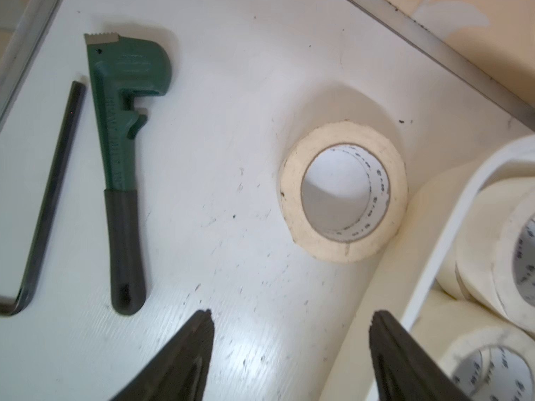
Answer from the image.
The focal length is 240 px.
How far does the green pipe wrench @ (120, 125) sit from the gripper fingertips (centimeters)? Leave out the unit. 19.9
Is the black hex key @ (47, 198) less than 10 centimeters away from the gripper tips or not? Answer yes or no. No
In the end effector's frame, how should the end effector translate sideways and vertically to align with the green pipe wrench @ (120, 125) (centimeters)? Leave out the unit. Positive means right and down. (-14.2, -4.4)
